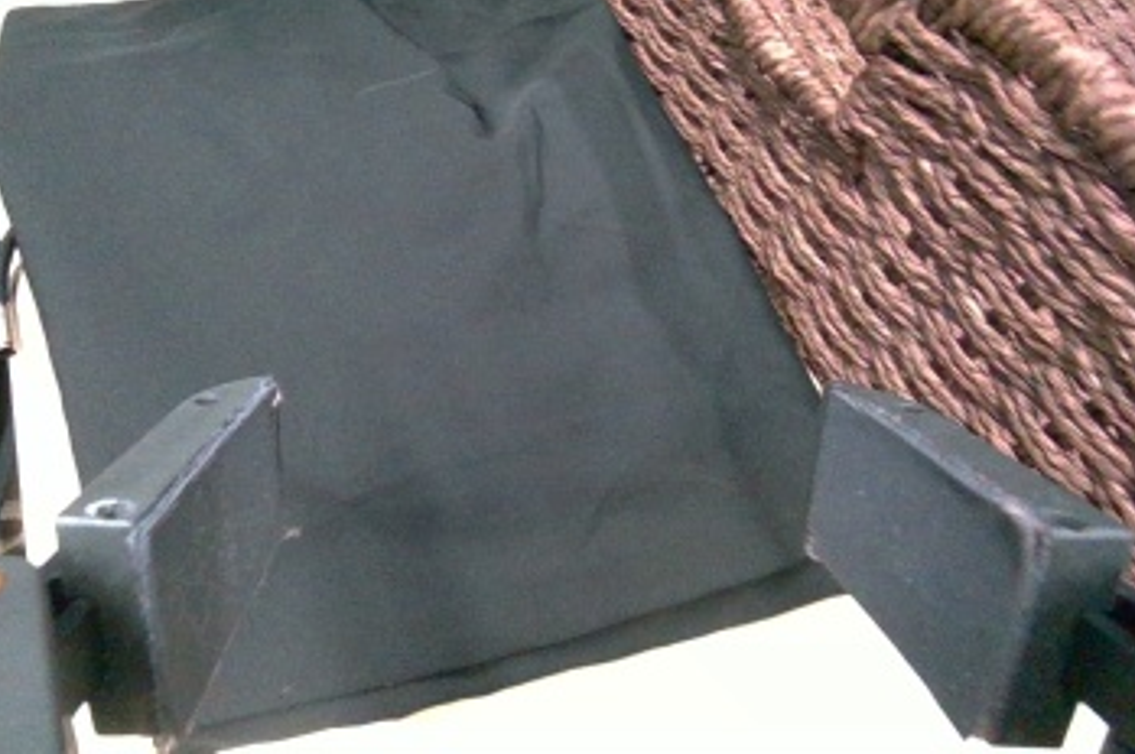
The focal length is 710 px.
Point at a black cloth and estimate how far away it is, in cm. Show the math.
Location: (352, 186)
Endpoints: (67, 401), (726, 221)
Apparent span = √((726 − 67)² + (401 − 221)²) = 683 px
Actual span ≈ 20.8 cm
Depth = focal length × actual span / apparent span = 710 × 20.8 / 683 = 21.6 cm
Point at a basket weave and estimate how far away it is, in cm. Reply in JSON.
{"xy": [918, 112], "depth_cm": 16.3}
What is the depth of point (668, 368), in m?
0.20
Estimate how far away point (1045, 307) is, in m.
0.15
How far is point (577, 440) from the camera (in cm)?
18.9
